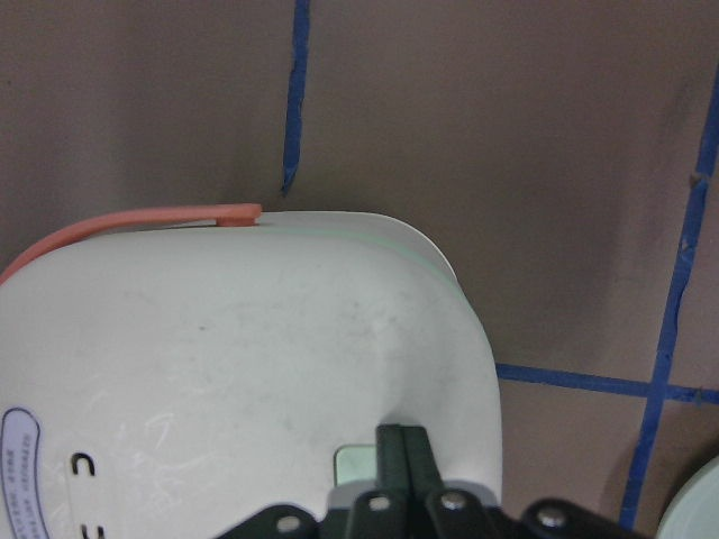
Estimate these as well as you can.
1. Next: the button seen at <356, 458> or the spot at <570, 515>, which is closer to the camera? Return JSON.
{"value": "spot at <570, 515>"}
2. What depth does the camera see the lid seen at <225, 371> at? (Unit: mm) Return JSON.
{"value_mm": 154}
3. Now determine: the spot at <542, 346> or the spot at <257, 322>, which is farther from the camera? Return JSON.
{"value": "spot at <542, 346>"}
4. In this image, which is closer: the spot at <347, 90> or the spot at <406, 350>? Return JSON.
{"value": "spot at <406, 350>"}
